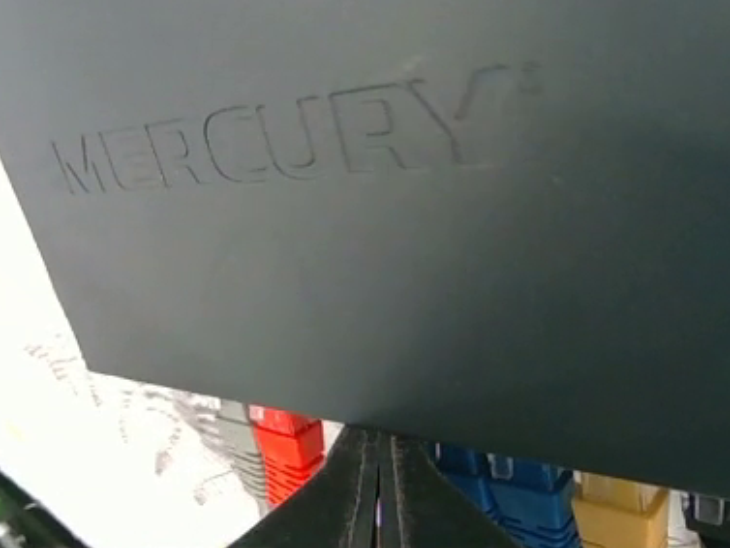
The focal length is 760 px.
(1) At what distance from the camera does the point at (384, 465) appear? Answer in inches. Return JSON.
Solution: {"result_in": 4.3}
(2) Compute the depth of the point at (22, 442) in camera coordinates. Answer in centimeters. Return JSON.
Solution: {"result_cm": 39.3}
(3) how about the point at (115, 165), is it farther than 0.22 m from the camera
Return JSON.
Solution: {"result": false}
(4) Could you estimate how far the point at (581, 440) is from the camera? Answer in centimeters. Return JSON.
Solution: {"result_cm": 10.0}
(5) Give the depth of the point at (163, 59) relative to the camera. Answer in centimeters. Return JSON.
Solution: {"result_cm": 11.7}
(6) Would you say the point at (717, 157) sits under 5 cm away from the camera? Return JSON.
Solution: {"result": false}
